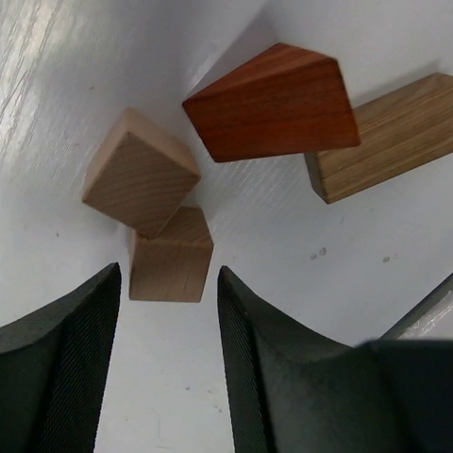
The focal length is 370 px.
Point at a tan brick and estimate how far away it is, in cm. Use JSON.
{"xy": [386, 137], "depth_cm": 14.1}
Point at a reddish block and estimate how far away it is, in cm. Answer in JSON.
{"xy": [273, 102], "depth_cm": 11.9}
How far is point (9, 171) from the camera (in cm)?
14.5
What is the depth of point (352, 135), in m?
0.112
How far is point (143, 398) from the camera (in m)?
0.233
